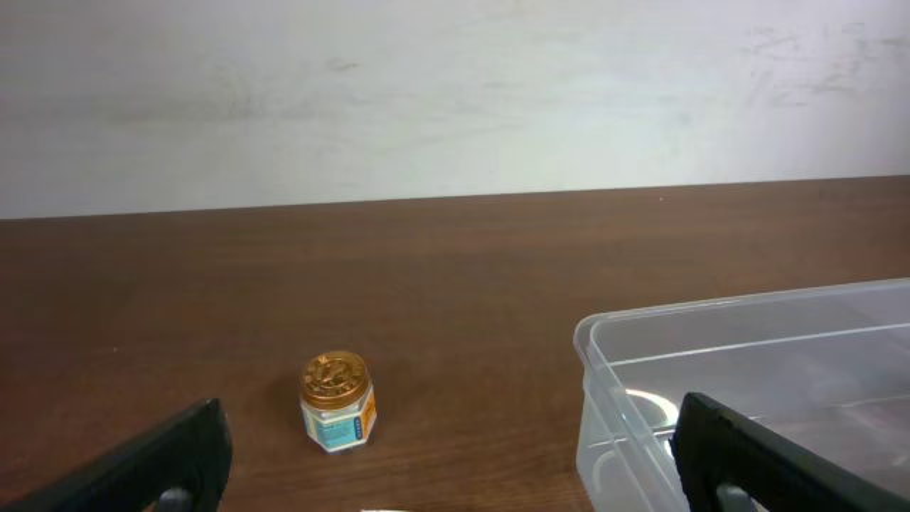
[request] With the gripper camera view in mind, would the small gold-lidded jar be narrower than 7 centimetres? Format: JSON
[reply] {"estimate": true}
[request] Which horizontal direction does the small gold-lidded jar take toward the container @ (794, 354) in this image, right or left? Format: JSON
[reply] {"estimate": "right"}
